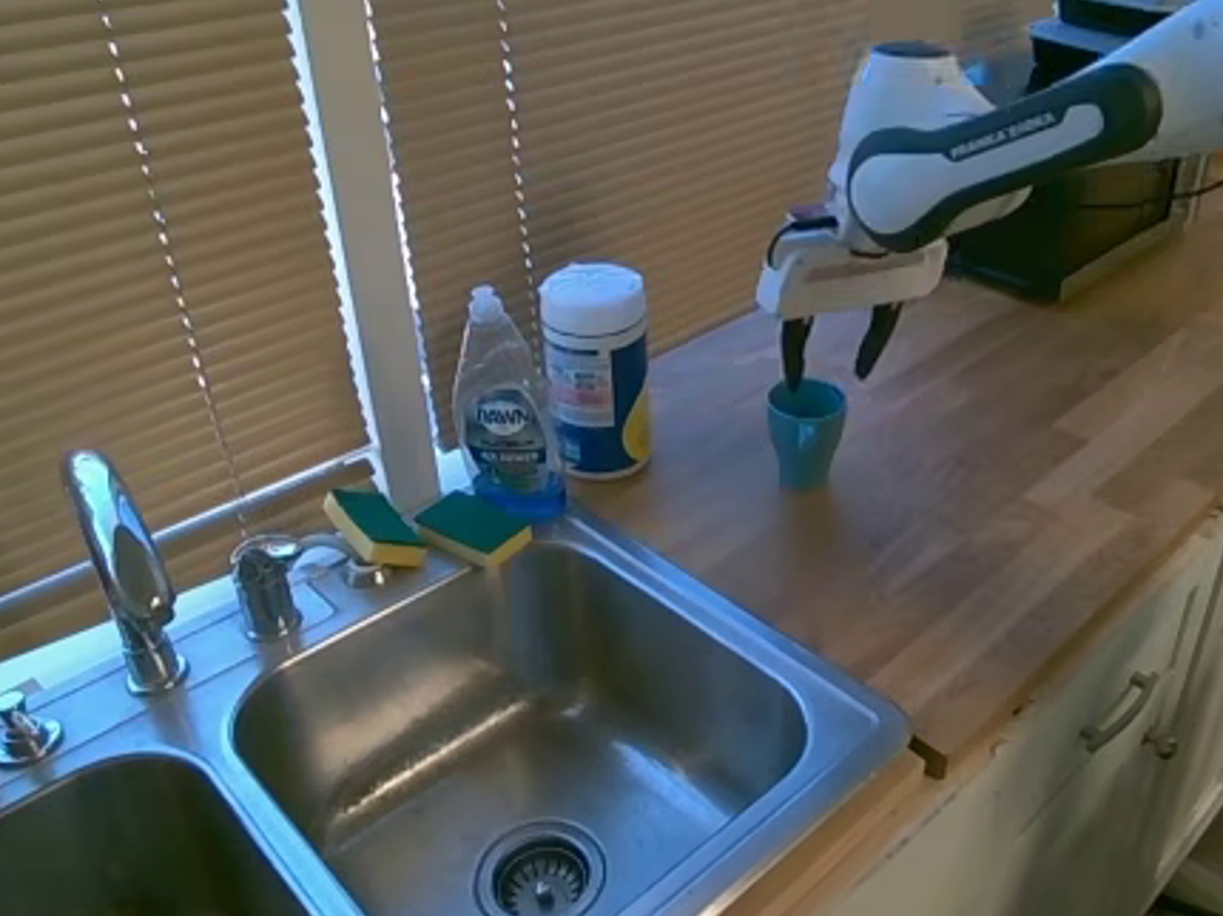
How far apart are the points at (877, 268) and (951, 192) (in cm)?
23.7
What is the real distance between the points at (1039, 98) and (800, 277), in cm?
30.1
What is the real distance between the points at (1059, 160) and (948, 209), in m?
0.093
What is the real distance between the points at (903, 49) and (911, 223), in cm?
17.5
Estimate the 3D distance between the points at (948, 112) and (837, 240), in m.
0.157
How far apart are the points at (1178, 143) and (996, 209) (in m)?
0.184
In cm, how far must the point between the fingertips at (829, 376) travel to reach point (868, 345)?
5.1
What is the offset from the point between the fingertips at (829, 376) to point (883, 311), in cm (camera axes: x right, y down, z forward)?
4.9, -6.4, -3.5
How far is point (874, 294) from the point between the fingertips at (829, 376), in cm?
10.9
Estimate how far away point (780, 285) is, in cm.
104.3
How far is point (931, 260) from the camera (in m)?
1.118
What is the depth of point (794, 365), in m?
1.127
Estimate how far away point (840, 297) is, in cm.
108.7
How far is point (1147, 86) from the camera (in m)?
0.762
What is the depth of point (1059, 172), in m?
0.807
